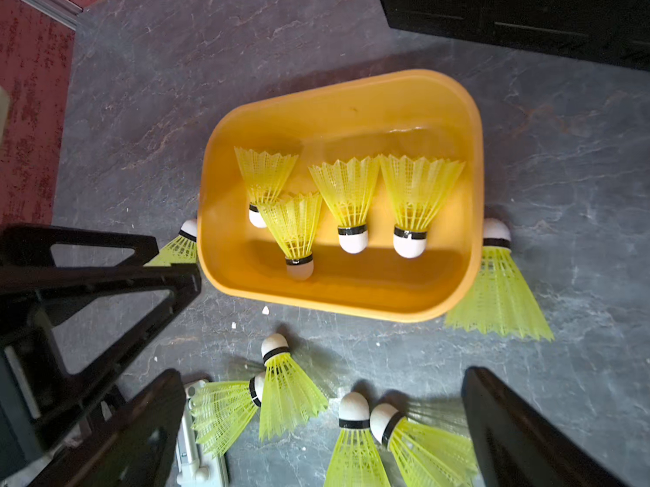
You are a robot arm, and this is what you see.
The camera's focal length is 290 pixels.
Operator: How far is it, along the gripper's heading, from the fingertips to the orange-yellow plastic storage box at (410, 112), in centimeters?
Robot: I'd say 19.9 cm.
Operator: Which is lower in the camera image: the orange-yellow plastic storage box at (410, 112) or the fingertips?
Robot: In the camera image, the fingertips appear lower than the orange-yellow plastic storage box at (410, 112).
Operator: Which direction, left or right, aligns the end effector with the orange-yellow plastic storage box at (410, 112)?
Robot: The answer is right.
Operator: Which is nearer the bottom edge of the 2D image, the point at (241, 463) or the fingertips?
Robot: The point at (241, 463) is nearer the bottom of the 2D image than the fingertips.
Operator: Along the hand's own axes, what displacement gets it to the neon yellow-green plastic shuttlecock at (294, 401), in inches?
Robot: The hand-frame displacement from the fingertips to the neon yellow-green plastic shuttlecock at (294, 401) is 1.0 in left, 5.9 in down and 3.7 in forward.
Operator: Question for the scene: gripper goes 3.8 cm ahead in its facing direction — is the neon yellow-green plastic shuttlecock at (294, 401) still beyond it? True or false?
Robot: true
